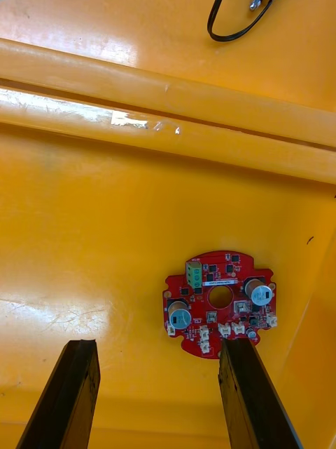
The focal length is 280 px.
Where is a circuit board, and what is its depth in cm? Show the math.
Location: (195, 304)
Opposite edges: (163, 306), (275, 303)
Size in pixels = sqrt((275 - 163)^2 + (306 - 303)^2) = 112 px
True size: about 9.2 cm
Depth = focal length * true size / size in pixels = 280 * 9.2 / 112 = 23.0 cm
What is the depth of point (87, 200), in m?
0.197
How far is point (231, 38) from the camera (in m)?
0.171
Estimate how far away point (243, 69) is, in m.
0.178
